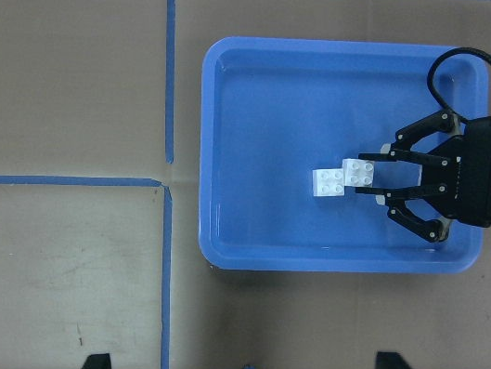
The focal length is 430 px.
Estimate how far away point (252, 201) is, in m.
0.53
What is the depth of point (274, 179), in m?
0.53
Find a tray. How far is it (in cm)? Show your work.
Position in the image: (290, 107)
Endpoints: (338, 270), (345, 42)
Size in the image = sqrt((345 - 338)**2 + (270 - 42)**2) = 228 px
Physical size ~ 26.3 cm
Distance = focal length * physical size / size in the image = 430 * 26.3 / 228 = 49.6 cm
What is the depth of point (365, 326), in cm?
53.6
